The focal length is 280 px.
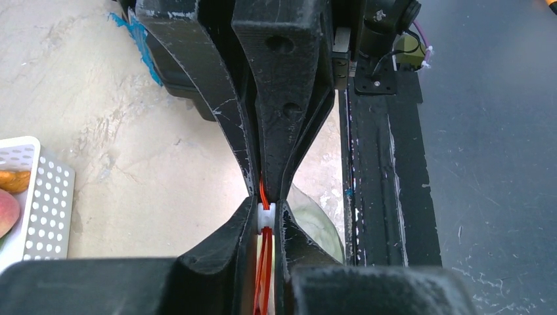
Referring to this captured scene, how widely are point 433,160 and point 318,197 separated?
0.18 metres

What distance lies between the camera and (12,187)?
386mm

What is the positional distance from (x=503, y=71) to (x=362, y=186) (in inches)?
13.60

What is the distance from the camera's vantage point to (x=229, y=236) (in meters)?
0.09

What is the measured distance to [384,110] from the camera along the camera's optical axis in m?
0.46

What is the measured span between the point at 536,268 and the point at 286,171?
0.43 metres

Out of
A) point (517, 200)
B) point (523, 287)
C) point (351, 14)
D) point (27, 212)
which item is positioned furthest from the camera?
point (517, 200)

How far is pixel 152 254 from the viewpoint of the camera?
0.38 metres

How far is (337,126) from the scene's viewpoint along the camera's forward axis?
45.7 centimetres

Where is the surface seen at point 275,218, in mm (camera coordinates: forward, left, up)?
(137, 3, -29)

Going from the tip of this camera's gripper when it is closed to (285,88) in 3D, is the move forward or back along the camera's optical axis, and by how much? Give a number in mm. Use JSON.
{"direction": "back", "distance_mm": 53}

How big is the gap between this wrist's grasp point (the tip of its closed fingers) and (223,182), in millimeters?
280

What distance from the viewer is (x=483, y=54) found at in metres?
0.51

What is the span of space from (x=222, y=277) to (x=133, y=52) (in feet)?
1.86

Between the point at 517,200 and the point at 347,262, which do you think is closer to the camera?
the point at 347,262

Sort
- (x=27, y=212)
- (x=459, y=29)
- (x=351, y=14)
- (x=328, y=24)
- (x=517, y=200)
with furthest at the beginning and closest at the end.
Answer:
(x=459, y=29)
(x=517, y=200)
(x=27, y=212)
(x=351, y=14)
(x=328, y=24)

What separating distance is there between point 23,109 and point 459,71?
74.4 centimetres

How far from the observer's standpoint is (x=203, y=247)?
0.09m

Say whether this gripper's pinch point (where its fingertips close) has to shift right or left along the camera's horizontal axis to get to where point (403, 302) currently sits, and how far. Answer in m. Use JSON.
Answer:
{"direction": "right", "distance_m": 0.020}

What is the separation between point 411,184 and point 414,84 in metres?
0.18

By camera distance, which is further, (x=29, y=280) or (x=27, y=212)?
(x=27, y=212)

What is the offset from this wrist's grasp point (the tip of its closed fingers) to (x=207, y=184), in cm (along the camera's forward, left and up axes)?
(26.7, 10.2, -1.3)

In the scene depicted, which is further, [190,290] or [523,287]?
[523,287]

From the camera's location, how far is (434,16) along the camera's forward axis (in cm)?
54.7

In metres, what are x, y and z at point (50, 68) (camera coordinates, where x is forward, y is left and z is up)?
(0.496, 0.410, 0.160)

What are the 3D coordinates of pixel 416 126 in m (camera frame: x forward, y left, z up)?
(0.450, -0.215, 0.052)

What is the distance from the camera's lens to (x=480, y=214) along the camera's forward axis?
15.57 inches
